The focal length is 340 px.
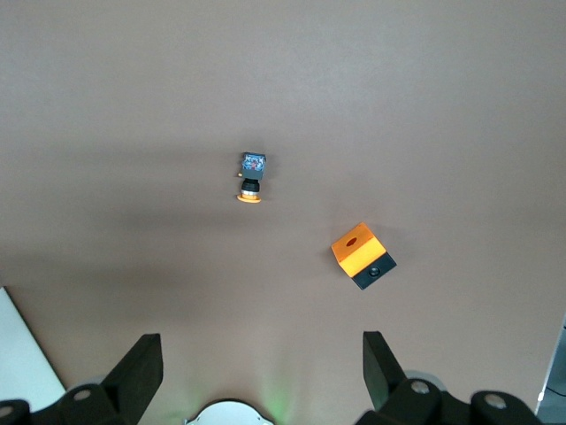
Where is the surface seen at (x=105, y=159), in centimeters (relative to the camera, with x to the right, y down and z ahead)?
(-28.7, -8.7, 54.5)

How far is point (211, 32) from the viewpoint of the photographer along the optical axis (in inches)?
19.50

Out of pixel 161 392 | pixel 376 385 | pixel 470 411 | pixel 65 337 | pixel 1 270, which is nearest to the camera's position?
pixel 470 411

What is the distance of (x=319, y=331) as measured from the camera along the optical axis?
0.658 m

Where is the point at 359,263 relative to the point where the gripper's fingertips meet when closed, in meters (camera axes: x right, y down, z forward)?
(0.127, 0.018, 0.372)

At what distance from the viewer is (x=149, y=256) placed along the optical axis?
23.50 inches

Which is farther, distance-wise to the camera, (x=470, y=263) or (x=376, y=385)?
(x=470, y=263)

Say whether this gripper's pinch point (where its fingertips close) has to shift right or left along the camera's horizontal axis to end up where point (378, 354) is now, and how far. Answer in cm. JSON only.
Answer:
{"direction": "right", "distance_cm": 4.5}

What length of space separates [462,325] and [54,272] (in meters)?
0.767

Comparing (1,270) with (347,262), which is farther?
(1,270)

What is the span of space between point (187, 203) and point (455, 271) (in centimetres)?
49.7

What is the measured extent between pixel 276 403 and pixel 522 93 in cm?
72.6

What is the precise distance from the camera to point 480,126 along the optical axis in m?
0.552

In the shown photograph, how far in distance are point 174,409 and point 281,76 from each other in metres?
0.677

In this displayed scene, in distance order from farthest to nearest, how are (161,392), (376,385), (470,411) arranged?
(161,392)
(376,385)
(470,411)

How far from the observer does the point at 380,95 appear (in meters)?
0.532

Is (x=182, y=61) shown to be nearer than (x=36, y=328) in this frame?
Yes

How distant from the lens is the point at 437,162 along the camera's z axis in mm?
568

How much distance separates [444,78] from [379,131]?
0.125 m

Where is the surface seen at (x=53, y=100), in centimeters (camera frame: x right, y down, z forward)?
(-35.2, -17.2, 51.4)

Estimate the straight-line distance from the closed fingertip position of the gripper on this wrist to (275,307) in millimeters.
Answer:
489

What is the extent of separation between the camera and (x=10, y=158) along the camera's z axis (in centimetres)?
53.7

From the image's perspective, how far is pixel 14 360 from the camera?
57.7 cm

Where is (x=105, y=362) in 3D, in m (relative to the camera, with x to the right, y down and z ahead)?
(-0.349, 0.289, 0.659)

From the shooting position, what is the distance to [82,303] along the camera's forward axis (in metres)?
0.618

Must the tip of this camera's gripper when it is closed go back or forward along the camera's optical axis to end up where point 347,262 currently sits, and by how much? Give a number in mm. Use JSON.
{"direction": "forward", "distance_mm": 372}

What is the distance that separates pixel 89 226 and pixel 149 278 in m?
0.133
